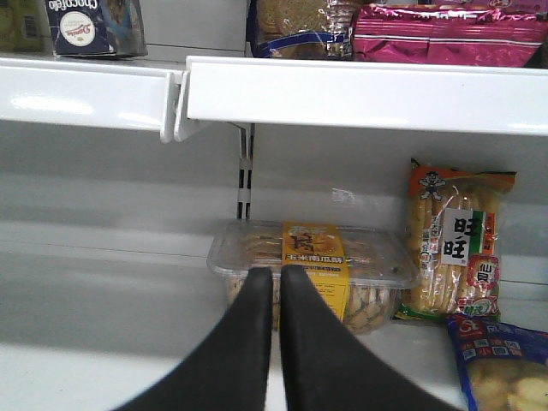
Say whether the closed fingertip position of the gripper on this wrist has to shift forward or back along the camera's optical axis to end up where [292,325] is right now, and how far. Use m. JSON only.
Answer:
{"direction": "back", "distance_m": 0.029}

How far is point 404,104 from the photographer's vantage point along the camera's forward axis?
0.664 feet

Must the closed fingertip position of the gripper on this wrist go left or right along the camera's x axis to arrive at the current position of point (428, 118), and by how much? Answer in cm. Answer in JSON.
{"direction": "right", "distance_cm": 7.4}

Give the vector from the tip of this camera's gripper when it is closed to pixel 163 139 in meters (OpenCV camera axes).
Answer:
(-0.056, -0.057, 0.094)

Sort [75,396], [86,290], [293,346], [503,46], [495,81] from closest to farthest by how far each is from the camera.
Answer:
1. [293,346]
2. [495,81]
3. [503,46]
4. [75,396]
5. [86,290]

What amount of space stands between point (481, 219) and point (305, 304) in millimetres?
501

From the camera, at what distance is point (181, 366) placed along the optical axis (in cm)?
7.0

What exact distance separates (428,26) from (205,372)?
280mm

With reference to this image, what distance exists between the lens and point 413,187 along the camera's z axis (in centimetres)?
55.4

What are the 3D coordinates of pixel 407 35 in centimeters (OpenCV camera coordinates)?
(9.0, -10.6, 28.6)

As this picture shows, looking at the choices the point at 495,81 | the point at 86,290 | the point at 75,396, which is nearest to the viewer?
the point at 495,81

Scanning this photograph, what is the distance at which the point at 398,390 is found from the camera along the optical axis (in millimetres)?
64

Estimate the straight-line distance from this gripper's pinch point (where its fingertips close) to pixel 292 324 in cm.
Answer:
2.9

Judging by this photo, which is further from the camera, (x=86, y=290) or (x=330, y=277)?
(x=86, y=290)

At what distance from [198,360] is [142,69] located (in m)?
0.185

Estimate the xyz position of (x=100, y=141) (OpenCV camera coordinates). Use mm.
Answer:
(-242, -72, 595)

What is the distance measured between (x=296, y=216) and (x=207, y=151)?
155mm

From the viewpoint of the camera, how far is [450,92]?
7.94 inches

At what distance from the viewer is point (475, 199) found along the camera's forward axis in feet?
1.748

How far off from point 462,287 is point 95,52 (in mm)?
477

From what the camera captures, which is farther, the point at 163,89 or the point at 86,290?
the point at 86,290

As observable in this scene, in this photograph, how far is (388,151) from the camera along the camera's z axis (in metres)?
0.566

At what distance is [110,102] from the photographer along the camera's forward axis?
0.719 feet

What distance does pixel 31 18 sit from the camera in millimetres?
521

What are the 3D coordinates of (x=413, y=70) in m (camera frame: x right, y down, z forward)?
(0.067, -0.059, 0.204)

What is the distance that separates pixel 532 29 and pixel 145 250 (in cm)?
54.7
